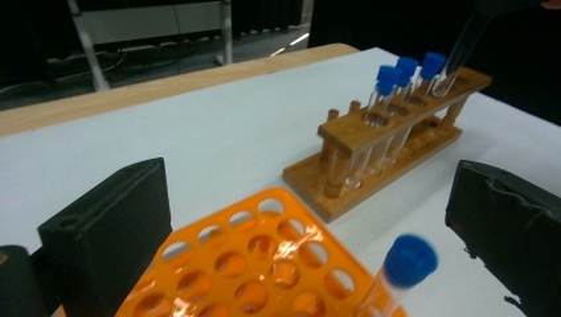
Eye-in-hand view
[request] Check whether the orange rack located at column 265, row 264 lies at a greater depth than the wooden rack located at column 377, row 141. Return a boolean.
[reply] false
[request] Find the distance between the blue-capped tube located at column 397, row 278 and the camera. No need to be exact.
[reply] 11 cm
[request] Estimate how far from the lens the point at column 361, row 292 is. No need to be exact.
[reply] 16 cm
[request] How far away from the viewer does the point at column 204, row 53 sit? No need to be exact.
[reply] 208 cm
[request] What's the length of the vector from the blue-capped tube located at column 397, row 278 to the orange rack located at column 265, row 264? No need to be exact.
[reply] 8 cm
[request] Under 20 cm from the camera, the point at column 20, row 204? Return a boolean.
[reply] false
